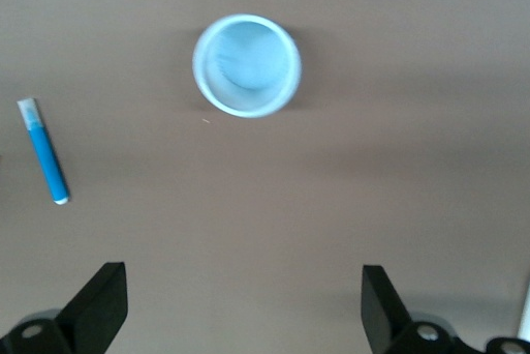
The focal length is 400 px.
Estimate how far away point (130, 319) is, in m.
0.553
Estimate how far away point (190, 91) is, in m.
0.458
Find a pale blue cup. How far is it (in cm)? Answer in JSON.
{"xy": [246, 59], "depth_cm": 44.3}
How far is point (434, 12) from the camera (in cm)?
43.0
